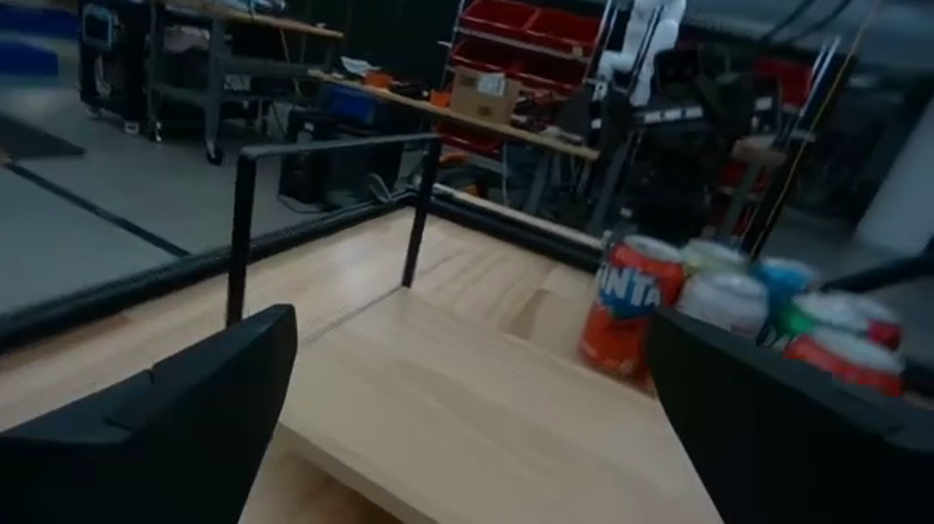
Input: How far would the fingers have to move in a straight line to touch the orange can at (639, 280)? Use a full sentence.
Output: The orange can at (639, 280) lies roughly 37.1 centimeters from the fingertips.
Input: The white can at (723, 299) — how far ahead of the fingertips along the approach axis? Use a full sentence.
Output: The remaining forward travel before the fingers are even with the white can at (723, 299) is 27.0 centimeters.
Input: The white can at (723, 299) left of the gripper?
Output: no
